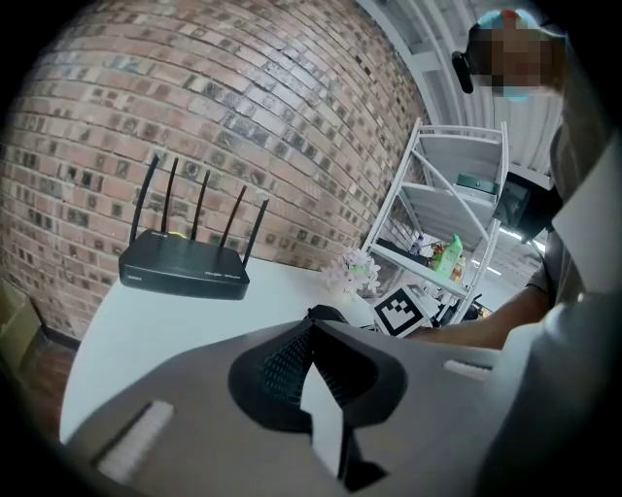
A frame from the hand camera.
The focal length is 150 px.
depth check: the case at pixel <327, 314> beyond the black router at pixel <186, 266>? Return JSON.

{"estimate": true}

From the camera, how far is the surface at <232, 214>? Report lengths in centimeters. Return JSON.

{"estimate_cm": 37.6}

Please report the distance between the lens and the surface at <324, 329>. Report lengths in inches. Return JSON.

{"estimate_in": 3.6}

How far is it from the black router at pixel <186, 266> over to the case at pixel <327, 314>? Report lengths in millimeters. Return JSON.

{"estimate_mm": 297}

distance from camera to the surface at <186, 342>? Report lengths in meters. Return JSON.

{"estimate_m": 0.147}

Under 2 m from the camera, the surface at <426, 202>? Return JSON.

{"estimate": true}

